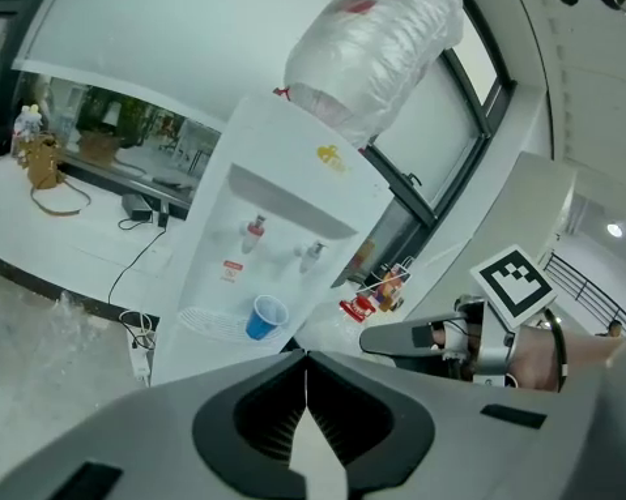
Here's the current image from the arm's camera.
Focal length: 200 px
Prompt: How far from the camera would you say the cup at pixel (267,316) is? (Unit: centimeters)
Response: The cup at pixel (267,316) is at a depth of 38 cm.

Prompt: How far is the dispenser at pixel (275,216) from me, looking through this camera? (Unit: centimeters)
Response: The dispenser at pixel (275,216) is at a depth of 33 cm.

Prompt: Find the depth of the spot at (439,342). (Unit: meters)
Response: From where the picture was taken, the spot at (439,342) is about 0.16 m away.

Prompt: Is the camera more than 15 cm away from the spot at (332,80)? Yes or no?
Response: yes

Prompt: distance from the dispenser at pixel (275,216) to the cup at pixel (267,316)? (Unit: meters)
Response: The cup at pixel (267,316) lies at a distance from the dispenser at pixel (275,216) of about 0.21 m.

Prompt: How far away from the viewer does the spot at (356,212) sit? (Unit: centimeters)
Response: Seen from the camera, the spot at (356,212) lies at a depth of 34 cm.

